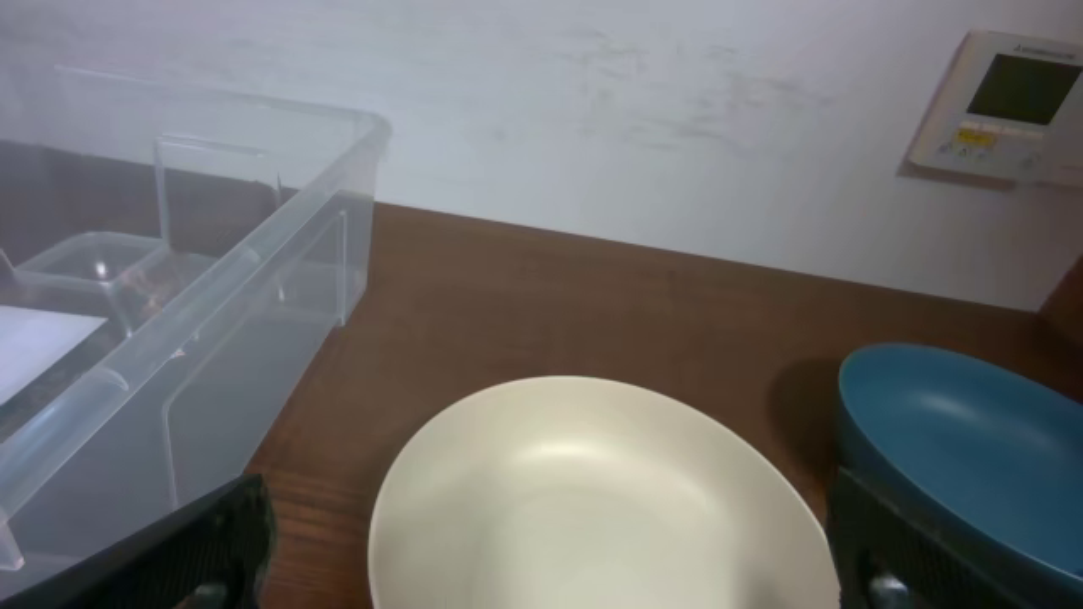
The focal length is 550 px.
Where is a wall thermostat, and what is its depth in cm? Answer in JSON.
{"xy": [1002, 127], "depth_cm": 53.9}
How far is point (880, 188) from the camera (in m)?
0.58
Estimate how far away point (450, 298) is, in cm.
47.5
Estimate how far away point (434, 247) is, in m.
0.55
